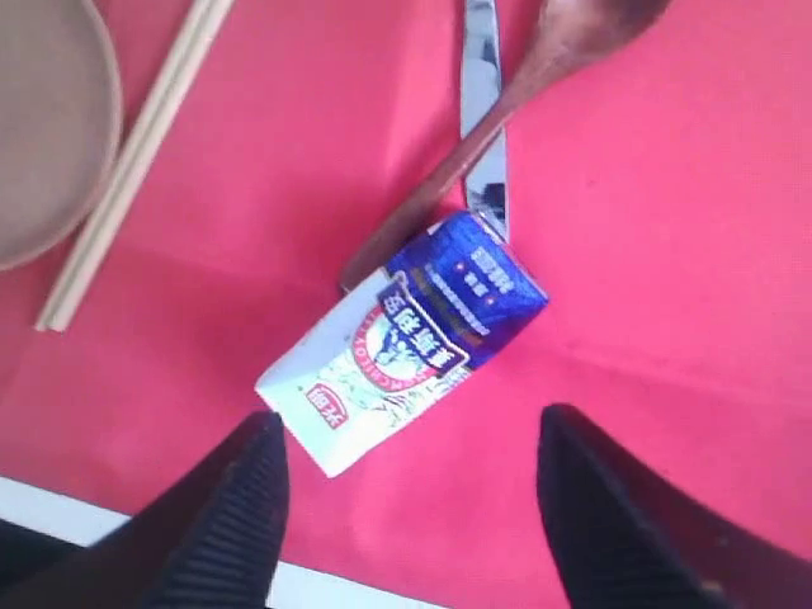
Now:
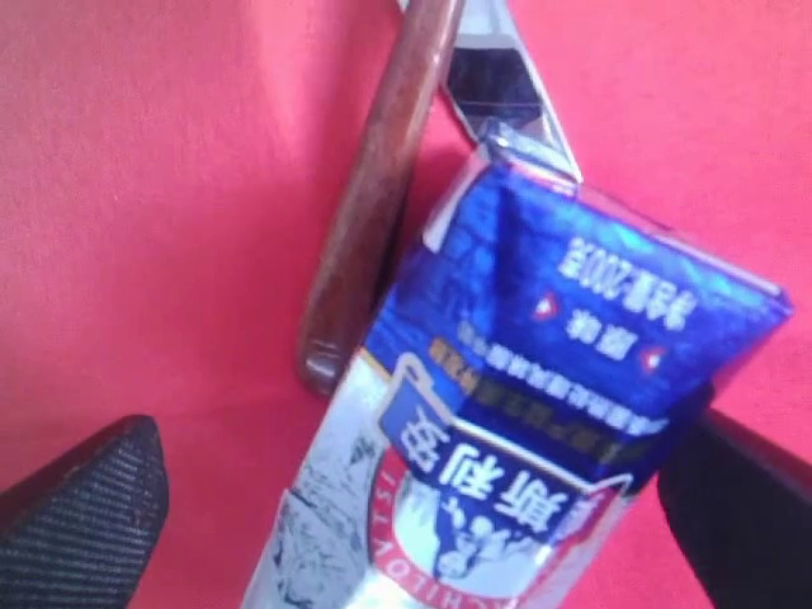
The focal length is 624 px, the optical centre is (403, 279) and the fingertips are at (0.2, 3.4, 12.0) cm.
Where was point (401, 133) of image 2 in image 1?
[437, 189]
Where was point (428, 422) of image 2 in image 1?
[399, 297]
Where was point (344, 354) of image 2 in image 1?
[371, 268]
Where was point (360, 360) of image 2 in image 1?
[379, 270]
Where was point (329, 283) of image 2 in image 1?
[376, 240]
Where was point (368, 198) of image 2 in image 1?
[411, 210]
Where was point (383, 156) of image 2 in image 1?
[425, 196]
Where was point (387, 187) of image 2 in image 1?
[422, 209]
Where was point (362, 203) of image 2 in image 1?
[407, 211]
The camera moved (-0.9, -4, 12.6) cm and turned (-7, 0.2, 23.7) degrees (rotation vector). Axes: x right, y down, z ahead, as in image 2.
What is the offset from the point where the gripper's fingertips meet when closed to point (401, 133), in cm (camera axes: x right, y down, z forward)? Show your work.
In image 1: (437, 189)
Lens distortion: small
Corrected for the turn = (437, 189) rotated by (7, -0.2, -23.7) degrees = (380, 106)
Shift in y = 106 - 133 = -27 px
Pixels from centre = 106 - 279 = -173 px
Depth = (focal length * move down - pixels from centre * move ahead) / shift = (624 * (-4) - (-173) * 12.6) / (-27) = (-2496 - (-2179.8)) / (-27) = -316.2 / (-27) = 11.7 cm
Right of the camera = (x - centre x) * depth / focal length = (401 - 403) * 11.7 / 624 = 0.0 cm
Down from the camera = (y - centre y) * depth / focal length = (133 - 279) * 11.7 / 624 = -2.7 cm
From the fingertips = (right, down, depth) - fingertips = (0.0, -2.7, 11.7) - (0.2, 3.4, 12.0) = (-0.2, -6.1, -0.3) cm
Would the fingertips close on that exact spot? no
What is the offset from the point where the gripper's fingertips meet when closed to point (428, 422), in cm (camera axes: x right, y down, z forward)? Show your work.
In image 1: (399, 297)
Lens distortion: small
Corrected for the turn = (399, 297) rotated by (7, -0.2, -23.7) degrees = (389, 223)
Shift in y = 223 - 422 = -199 px
Pixels from centre = 223 - 279 = -56 px
Depth = (focal length * move down - pixels from centre * move ahead) / shift = (624 * (-4) - (-56) * 12.6) / (-199) = (-2496 - (-705.6)) / (-199) = -1790.4 / (-199) = 9.0 cm
Right of the camera = (x - centre x) * depth / focal length = (428 - 403) * 9.0 / 624 = 0.4 cm
Down from the camera = (y - centre y) * depth / focal length = (422 - 279) * 9.0 / 624 = 2.1 cm
From the fingertips = (right, down, depth) - fingertips = (0.4, 2.1, 9.0) - (0.2, 3.4, 12.0) = (0.2, -1.3, -3.0) cm
Would the fingertips close on that exact spot? no
